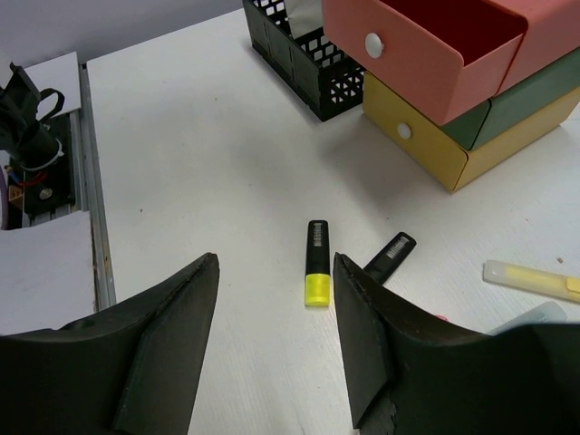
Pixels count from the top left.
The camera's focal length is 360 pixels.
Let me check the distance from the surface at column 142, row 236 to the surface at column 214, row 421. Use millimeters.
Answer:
248
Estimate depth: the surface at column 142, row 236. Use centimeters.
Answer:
46.7
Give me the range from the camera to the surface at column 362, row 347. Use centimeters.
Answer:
9.2
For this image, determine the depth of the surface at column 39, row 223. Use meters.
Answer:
0.500
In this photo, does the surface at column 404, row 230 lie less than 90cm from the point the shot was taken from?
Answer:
Yep.
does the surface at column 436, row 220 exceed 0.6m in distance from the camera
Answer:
Nope.
